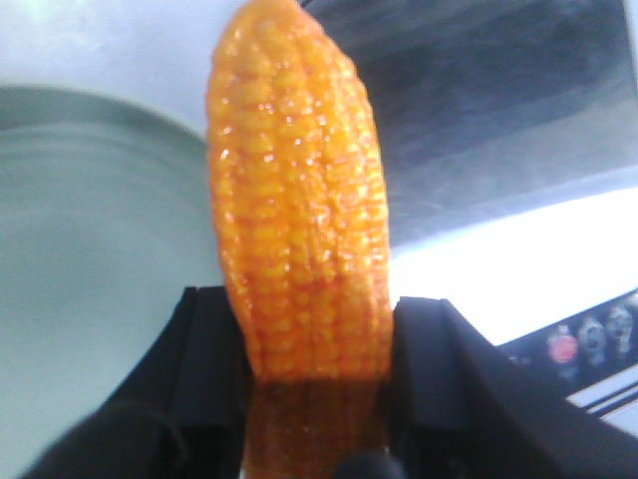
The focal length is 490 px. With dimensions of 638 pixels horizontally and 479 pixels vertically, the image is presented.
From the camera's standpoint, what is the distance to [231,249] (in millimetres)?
91

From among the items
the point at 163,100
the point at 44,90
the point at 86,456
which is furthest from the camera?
the point at 163,100

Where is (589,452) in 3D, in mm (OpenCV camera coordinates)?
(34, 30, 63)

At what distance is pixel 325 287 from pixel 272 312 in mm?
11

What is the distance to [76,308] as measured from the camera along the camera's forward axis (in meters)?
0.179

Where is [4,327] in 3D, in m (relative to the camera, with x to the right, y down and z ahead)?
(-0.112, 0.039, 0.174)

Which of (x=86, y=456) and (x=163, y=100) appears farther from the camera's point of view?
(x=163, y=100)

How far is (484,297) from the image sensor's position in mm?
183

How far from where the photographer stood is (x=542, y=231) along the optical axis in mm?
188

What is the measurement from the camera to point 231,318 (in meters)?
0.097

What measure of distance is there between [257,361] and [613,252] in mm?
166

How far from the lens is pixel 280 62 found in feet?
0.288

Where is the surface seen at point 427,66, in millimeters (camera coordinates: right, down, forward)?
(38, -54, 175)

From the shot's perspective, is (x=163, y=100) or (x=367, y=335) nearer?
(x=367, y=335)

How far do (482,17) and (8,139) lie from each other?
0.565 ft

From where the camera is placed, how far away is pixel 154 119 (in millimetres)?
167

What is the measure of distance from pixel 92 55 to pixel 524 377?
0.178m

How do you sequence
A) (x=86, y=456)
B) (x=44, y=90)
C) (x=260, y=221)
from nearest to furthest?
(x=86, y=456) → (x=260, y=221) → (x=44, y=90)

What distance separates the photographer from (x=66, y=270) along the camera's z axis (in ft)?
0.584

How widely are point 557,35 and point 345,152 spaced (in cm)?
14.0

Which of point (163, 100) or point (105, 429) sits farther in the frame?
point (163, 100)

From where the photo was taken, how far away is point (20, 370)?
17.6 cm
